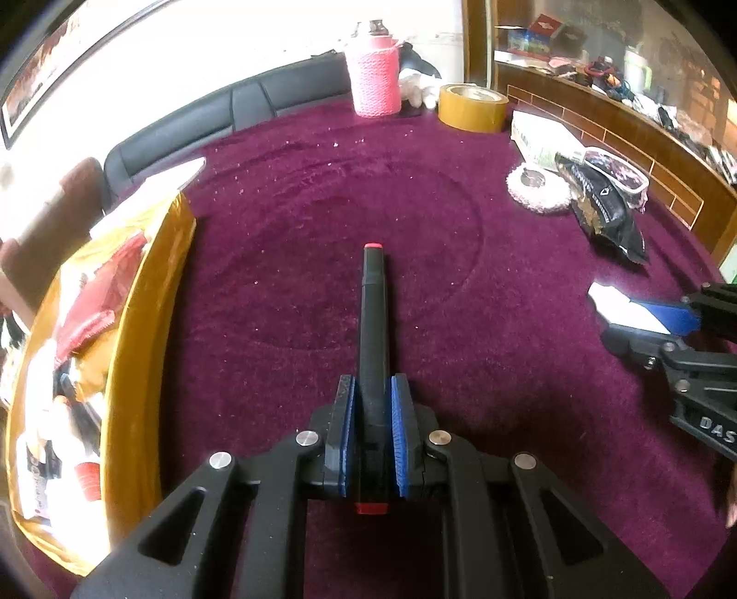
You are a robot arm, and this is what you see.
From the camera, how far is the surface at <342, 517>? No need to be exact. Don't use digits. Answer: four inches
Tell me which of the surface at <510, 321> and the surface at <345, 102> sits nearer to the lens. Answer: the surface at <510, 321>
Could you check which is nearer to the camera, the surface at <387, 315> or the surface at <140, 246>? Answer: the surface at <387, 315>
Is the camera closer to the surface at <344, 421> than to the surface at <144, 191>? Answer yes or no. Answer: yes
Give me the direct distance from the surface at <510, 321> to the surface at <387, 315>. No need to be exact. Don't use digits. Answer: three inches
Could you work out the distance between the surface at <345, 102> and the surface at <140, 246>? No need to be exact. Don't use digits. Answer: eighteen inches
